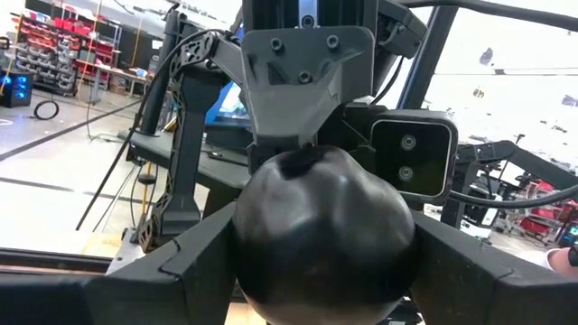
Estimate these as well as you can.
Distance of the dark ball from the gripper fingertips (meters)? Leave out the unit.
0.04
